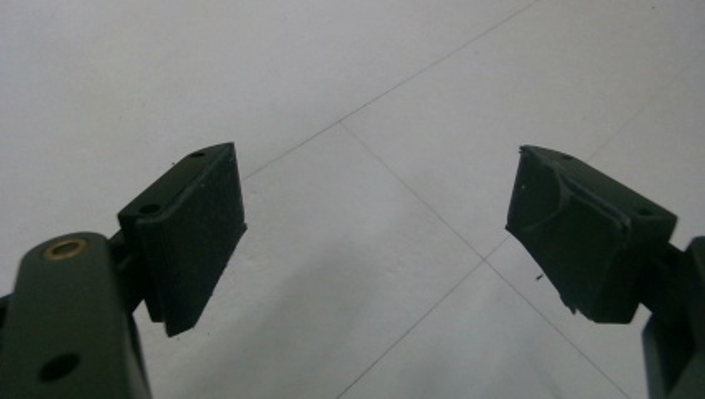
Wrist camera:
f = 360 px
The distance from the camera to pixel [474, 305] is 13.6 centimetres.
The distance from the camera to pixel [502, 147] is 17.2 centimetres.
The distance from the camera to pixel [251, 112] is 18.1 centimetres.
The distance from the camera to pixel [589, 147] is 17.4 centimetres.
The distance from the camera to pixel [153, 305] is 7.5 centimetres.
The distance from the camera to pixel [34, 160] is 16.3 centimetres.
